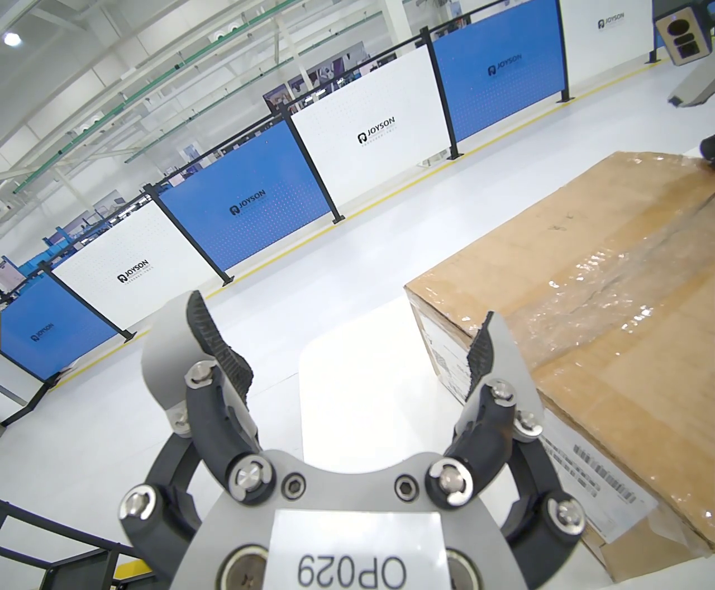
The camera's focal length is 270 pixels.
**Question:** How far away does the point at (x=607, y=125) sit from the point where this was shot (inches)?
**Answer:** 83.4 inches

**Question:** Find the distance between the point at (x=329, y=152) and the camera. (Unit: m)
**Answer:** 2.557 metres

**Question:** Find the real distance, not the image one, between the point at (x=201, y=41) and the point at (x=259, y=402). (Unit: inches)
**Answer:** 343.9 inches

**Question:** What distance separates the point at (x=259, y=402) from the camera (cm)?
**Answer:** 143.5 centimetres

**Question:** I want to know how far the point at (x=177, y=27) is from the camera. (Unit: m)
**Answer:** 5.585 metres

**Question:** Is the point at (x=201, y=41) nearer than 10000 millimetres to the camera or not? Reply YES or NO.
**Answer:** YES

